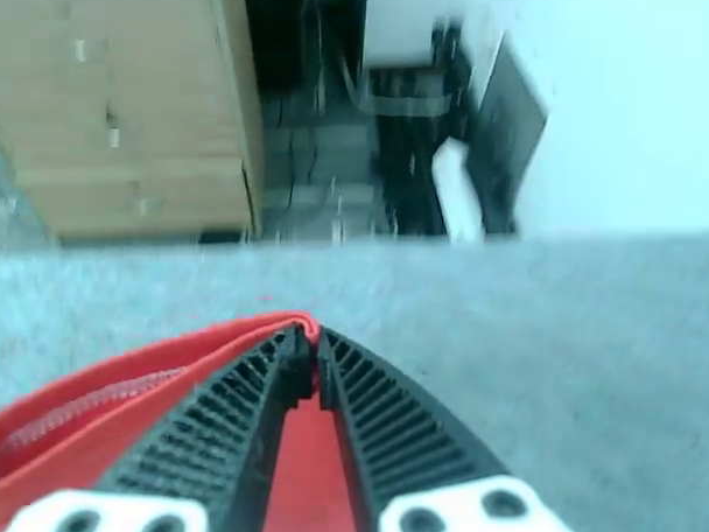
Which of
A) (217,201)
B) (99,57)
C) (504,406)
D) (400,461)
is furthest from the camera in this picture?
(217,201)

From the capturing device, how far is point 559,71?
85.2 centimetres

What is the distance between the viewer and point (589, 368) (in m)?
0.316

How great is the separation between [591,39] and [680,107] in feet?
0.712

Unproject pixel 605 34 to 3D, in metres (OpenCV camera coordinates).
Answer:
(0.339, -0.313, 0.721)

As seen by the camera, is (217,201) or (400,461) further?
(217,201)

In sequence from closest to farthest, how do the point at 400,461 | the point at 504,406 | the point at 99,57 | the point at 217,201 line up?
the point at 400,461, the point at 504,406, the point at 99,57, the point at 217,201

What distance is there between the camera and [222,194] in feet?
3.935

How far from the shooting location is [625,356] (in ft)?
1.047

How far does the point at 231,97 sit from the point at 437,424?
99.6cm

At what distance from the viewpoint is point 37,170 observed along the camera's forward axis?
1138 millimetres

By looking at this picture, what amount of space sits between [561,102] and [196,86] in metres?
0.645

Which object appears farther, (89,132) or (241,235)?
(241,235)

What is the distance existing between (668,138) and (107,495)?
69.9cm

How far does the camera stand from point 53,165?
112.4 centimetres

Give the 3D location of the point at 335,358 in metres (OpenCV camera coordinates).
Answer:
(-0.004, 0.021, 0.123)

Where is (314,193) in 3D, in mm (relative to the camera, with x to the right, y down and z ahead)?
(-104, -189, 1366)

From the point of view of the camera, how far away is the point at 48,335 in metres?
0.346

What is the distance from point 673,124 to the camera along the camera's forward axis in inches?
24.05

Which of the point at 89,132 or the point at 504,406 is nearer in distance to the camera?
the point at 504,406

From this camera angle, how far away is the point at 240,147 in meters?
1.098

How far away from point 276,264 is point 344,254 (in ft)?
0.157

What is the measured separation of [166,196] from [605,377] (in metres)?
1.082
